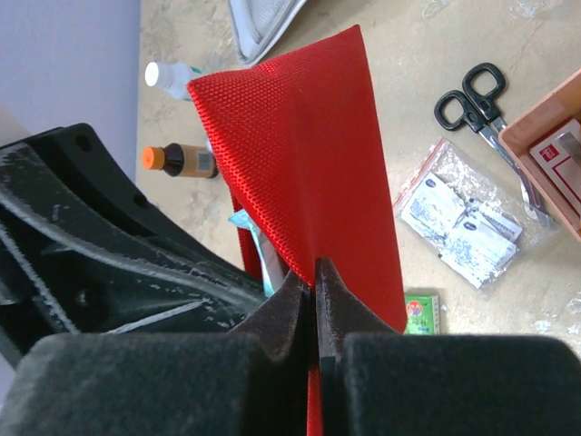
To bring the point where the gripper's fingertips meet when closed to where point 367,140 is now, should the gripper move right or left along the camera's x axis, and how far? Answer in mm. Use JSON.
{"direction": "right", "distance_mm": 20}

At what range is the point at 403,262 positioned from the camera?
382mm

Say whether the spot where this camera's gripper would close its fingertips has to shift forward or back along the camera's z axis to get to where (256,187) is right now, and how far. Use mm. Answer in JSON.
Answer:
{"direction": "back", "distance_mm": 45}

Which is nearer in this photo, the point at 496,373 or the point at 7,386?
the point at 496,373

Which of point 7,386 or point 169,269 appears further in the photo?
point 7,386

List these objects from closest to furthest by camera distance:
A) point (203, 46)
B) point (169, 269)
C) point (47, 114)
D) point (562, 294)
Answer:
point (169, 269), point (562, 294), point (203, 46), point (47, 114)

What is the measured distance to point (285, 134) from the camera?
11.0 cm

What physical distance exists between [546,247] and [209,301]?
27.5 centimetres

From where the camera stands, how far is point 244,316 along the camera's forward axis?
157 mm

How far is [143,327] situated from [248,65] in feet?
1.342

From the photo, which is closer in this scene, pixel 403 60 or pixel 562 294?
pixel 562 294

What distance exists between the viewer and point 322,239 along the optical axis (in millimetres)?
132

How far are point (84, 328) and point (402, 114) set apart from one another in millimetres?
324

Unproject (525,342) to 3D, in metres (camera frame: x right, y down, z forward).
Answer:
(0.020, 0.011, 0.032)

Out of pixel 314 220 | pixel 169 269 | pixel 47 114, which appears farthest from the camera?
pixel 47 114

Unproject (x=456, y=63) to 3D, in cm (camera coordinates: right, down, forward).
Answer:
(14.7, -13.8, 34.1)

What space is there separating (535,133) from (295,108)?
23.3cm

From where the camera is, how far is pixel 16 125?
0.168m

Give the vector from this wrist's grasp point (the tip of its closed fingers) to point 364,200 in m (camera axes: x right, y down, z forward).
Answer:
(0.020, -0.024, 0.001)

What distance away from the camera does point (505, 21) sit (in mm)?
313

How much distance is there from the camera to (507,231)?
1.026 ft

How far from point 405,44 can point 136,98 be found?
0.536 m

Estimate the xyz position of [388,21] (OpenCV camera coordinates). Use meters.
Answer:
(0.098, -0.194, 0.384)

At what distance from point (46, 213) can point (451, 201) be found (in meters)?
0.304

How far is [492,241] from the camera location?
315 millimetres

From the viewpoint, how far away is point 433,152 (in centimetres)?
35.7

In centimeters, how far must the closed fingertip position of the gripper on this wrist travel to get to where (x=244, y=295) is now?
3.0
